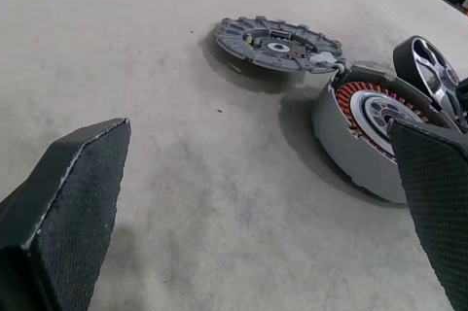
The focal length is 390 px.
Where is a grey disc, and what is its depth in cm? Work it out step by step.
Pixel: (280, 46)
Edges: (216, 32), (344, 59)
Size in the image = sqrt((344 - 216)**2 + (59 - 32)**2) = 131 px
Physical size ~ 7.8 cm
Depth = focal length * physical size / size in the image = 390 * 7.8 / 131 = 23.2 cm
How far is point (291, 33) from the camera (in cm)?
26.2
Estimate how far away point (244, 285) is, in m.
0.134
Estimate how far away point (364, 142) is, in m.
0.177
